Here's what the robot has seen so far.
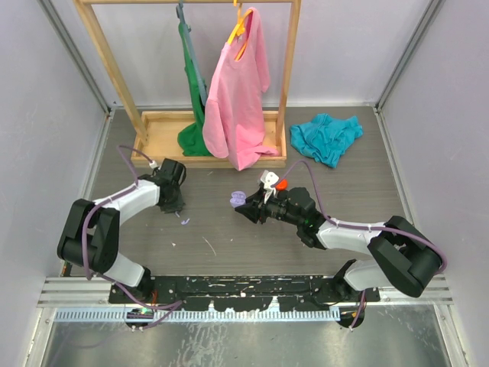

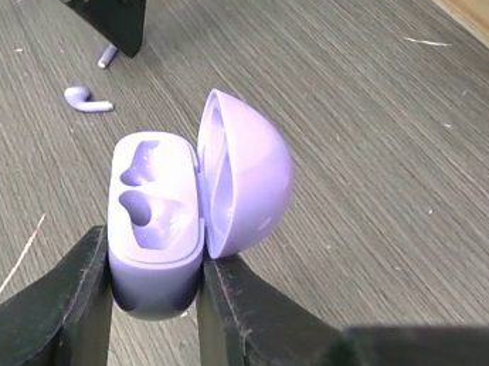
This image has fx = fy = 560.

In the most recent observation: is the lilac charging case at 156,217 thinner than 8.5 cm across Yes.
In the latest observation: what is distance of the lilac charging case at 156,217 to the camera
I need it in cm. 12.3
